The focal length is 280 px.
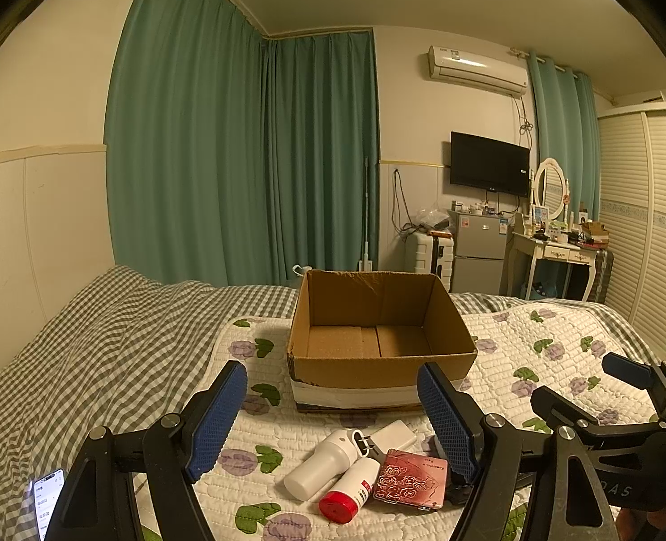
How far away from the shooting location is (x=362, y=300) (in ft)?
1.480

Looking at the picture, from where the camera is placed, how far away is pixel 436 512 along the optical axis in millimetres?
176

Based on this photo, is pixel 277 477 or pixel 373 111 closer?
pixel 277 477

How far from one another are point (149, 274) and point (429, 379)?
124.1 centimetres

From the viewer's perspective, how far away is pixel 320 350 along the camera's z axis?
42.6 centimetres

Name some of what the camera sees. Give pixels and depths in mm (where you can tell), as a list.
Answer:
- lit phone (45, 502)
- white bottle (323, 464): 222 mm
- red-capped bottle (351, 491): 190 mm
- white charger (393, 437): 276 mm
- pink rose-patterned case (411, 479): 207 mm

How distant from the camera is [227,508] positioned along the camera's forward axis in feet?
0.561

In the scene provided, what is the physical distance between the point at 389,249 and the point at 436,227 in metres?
0.533

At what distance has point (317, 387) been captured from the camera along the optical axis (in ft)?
0.941

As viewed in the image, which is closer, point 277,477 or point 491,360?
point 277,477

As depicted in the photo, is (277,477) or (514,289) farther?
(514,289)

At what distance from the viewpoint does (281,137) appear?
212.5 cm

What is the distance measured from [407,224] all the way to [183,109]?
1.776m

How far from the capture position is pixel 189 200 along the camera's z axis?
4.004 ft

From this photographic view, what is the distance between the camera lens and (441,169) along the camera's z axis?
6.491 feet

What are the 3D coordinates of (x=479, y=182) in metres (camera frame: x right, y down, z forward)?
(1.150, -0.713, 1.891)

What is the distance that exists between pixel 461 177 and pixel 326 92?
51.07 inches

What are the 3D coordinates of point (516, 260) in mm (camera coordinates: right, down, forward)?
(1494, -108, 1896)
